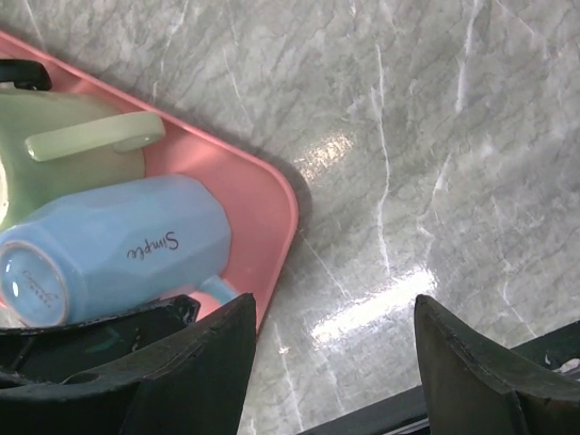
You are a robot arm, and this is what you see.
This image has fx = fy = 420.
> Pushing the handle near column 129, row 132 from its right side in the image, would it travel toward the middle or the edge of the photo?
the edge
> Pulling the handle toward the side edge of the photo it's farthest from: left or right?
right
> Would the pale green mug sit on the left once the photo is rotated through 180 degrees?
no
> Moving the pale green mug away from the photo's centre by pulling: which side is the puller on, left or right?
left
